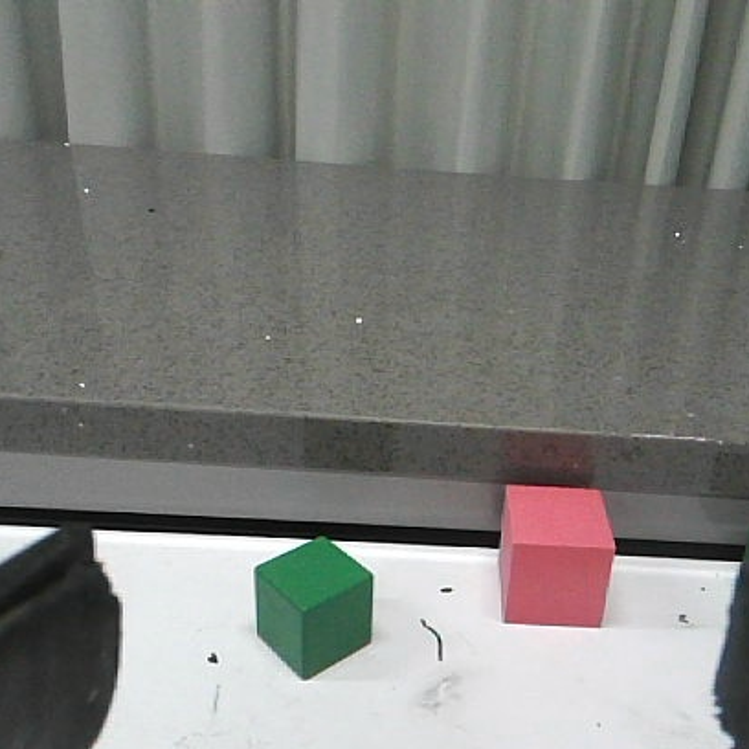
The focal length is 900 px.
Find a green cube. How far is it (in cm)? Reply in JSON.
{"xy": [311, 606], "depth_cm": 47.9}
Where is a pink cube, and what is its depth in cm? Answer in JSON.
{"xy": [558, 555], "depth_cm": 52.3}
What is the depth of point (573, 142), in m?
1.125
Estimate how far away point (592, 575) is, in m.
0.529
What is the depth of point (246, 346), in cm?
64.6
